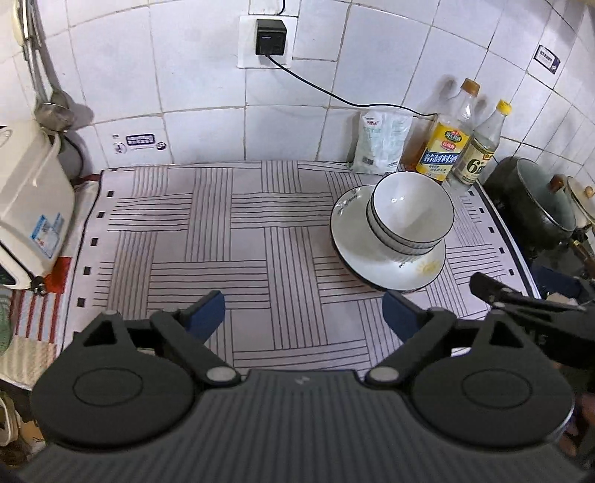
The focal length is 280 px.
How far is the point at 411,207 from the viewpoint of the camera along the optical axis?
0.404 meters

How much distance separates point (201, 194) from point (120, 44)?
31.3 centimetres

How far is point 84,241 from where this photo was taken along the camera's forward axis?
39.4 centimetres

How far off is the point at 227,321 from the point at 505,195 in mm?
737

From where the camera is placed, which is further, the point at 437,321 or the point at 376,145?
the point at 376,145

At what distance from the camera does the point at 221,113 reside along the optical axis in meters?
0.454

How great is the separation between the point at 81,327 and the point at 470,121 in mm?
785

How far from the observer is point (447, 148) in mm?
494

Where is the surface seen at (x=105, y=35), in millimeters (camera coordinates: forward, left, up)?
(264, 304, 303)

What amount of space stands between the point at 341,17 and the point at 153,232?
18.45 inches

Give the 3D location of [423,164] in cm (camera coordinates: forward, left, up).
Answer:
(54.7, -25.9, 14.3)

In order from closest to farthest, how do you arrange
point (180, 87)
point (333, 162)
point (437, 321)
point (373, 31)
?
1. point (437, 321)
2. point (373, 31)
3. point (180, 87)
4. point (333, 162)

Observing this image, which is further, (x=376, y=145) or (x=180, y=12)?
(x=376, y=145)

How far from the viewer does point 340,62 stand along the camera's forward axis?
1.331 feet

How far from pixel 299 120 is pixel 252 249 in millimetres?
256

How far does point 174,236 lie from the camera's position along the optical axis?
0.433 m

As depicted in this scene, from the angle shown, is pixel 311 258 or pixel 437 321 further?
pixel 311 258

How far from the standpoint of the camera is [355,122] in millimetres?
518

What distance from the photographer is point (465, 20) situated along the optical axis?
32.9 cm

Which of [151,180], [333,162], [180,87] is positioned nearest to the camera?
[180,87]

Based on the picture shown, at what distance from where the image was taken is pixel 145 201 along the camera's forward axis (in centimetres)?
45.6

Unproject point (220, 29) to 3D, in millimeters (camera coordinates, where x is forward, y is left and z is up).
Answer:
(322, 122, 302)

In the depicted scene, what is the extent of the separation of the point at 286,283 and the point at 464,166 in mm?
481
